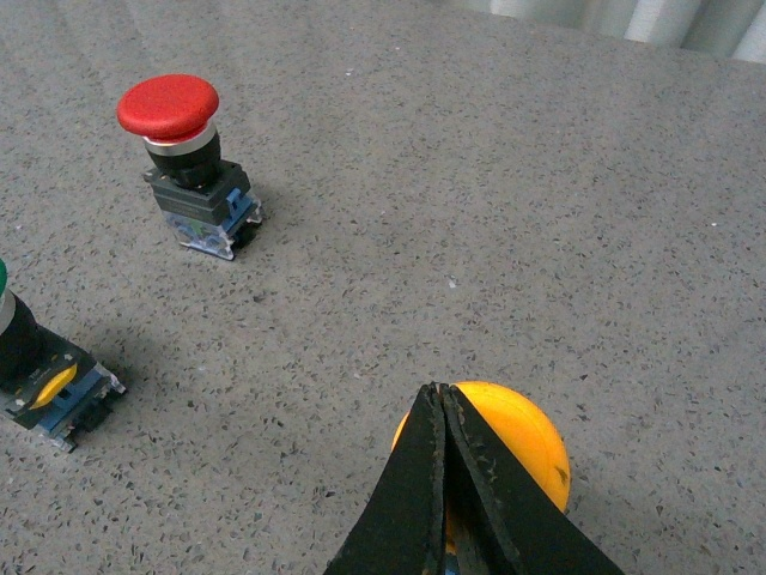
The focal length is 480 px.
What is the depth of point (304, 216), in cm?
25.9
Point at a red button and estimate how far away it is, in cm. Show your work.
Pixel: (165, 108)
Edges: (117, 108), (217, 108)
Span in the image = 217 - 117 = 100 px
Physical span: about 3.7 cm
Depth = focal length * physical span / span in the image = 480 * 3.7 / 100 = 17.8 cm
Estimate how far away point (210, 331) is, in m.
0.214
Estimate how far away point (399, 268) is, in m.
0.236
